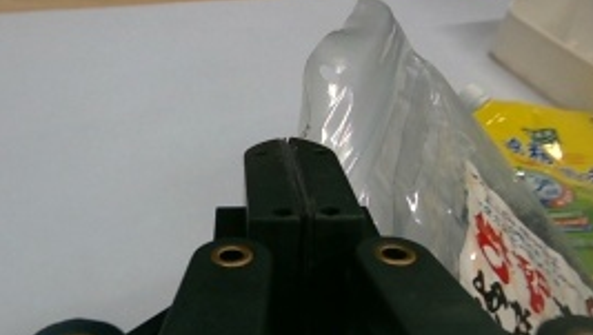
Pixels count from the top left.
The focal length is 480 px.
As far as I can tell, the point at (3,187) is 23.7 cm from the camera.
The point at (54,1) lies at roughly 39.8 cm from the camera.
Seen from the camera, the point at (129,83) lies further off than the point at (405,85) by about 15.7 cm.
Out of the point at (405,18) and the point at (3,325), closest to the camera is the point at (3,325).
The straight-line distance between the point at (547,138) and the point at (405,18) is 21.6 cm.
The camera is separated from the point at (547,138) by 42.1 cm.
